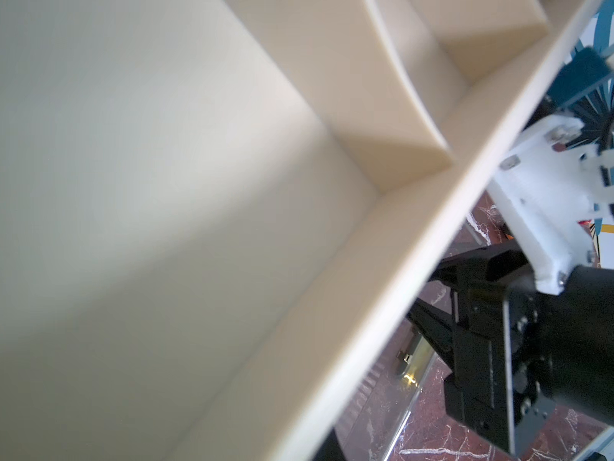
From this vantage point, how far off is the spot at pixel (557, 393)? around 4.2in
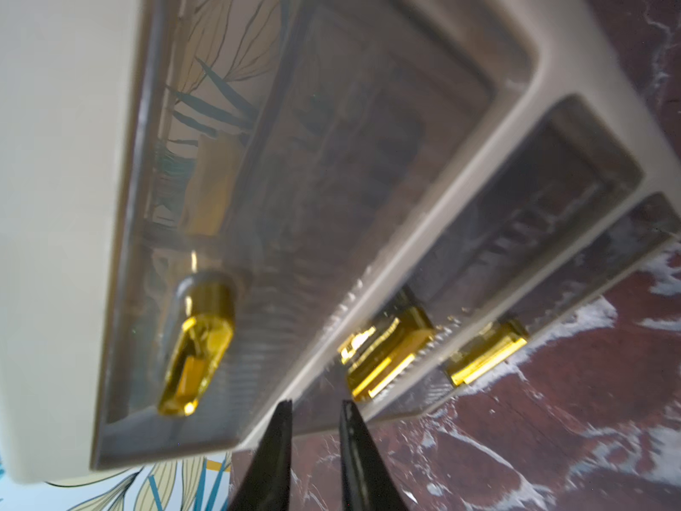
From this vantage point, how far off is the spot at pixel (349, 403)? around 3.6in
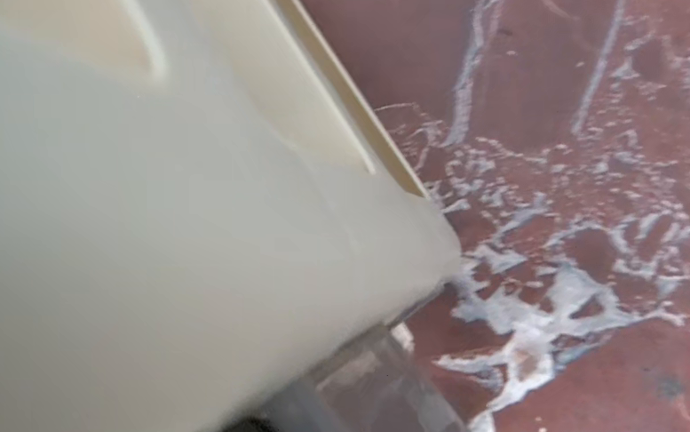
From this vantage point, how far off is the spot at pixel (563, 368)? around 7.8in
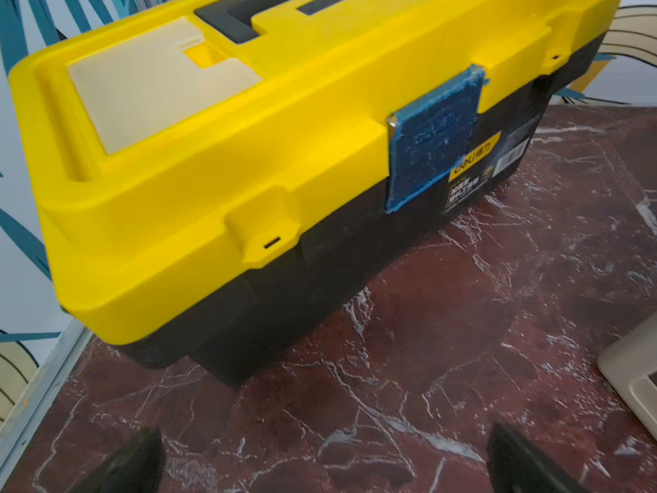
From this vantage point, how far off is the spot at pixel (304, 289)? around 8.0in
